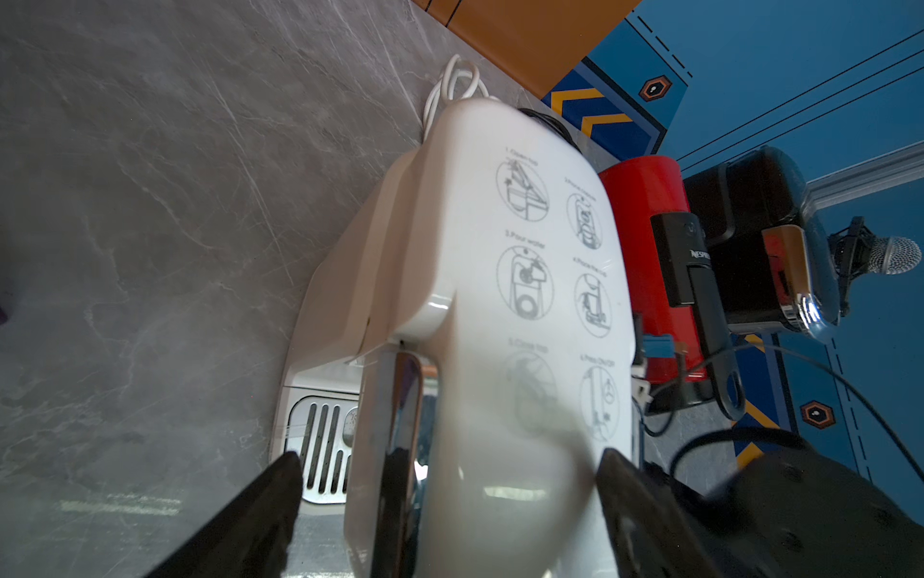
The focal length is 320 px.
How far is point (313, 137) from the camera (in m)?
0.330
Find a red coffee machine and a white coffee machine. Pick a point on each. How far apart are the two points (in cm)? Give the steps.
Red coffee machine: at (665, 256), depth ≈ 26.2 cm
White coffee machine: at (454, 410), depth ≈ 8.7 cm
Gap in the image plane ≈ 18.1 cm
Depth gap = 26.2 - 8.7 = 17.5 cm
Straight-line distance = sqrt(gap in the image plane^2 + depth gap^2) = sqrt(18.1^2 + 17.5^2) = 25.2 cm
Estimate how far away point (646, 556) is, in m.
0.079
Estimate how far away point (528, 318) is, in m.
0.103
